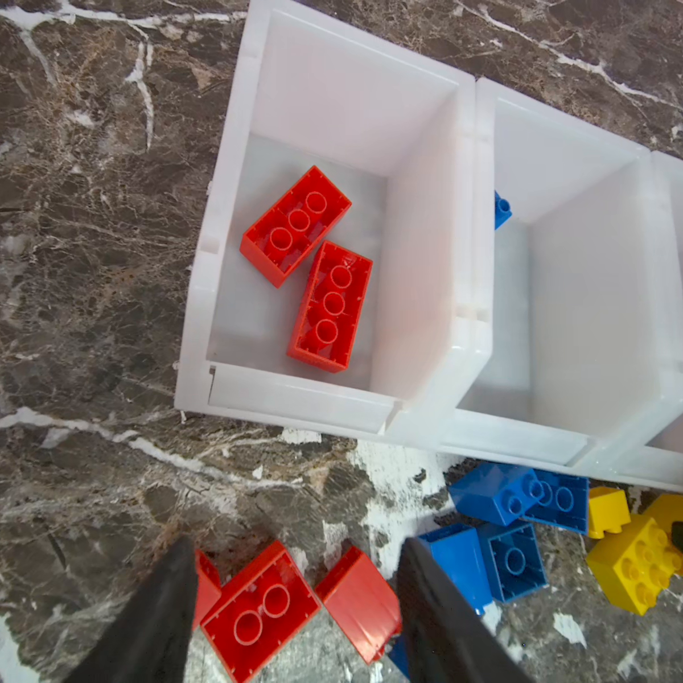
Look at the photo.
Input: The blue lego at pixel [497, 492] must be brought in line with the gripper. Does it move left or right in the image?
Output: left
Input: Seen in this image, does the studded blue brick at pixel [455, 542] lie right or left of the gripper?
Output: right
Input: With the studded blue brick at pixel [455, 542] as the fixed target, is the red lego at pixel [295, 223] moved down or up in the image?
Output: down
